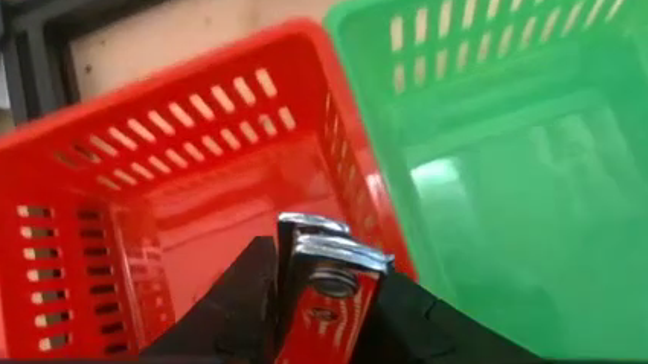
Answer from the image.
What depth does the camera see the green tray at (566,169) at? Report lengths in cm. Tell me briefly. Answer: Approximately 17.3cm.
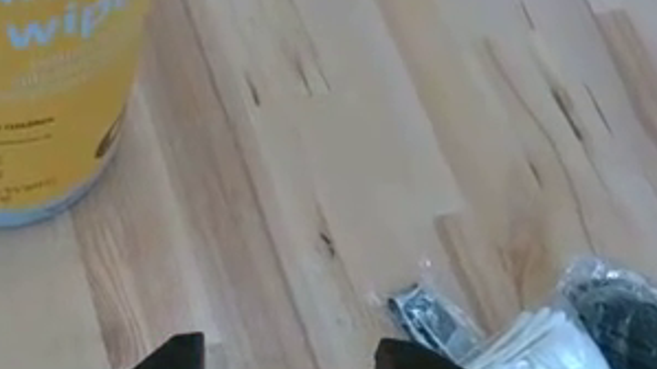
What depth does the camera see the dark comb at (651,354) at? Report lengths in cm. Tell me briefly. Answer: Approximately 33.1cm.
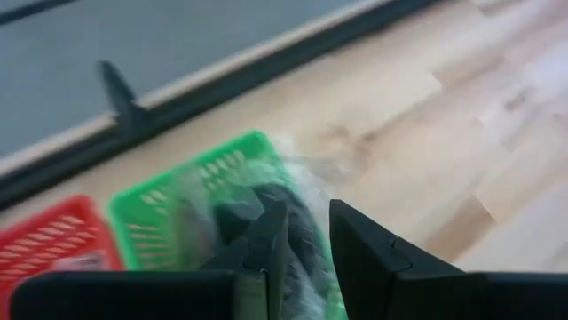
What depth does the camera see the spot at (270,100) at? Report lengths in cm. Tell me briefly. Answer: Approximately 28.0cm.
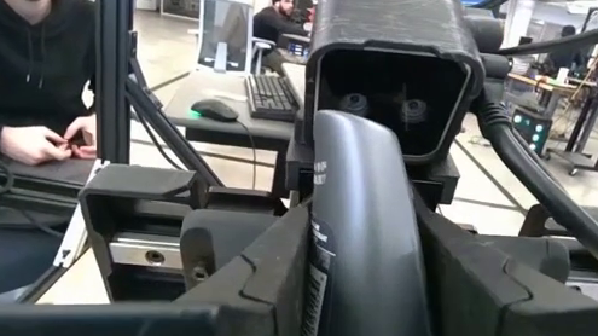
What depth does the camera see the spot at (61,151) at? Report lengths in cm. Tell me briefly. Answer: Approximately 66.1cm.
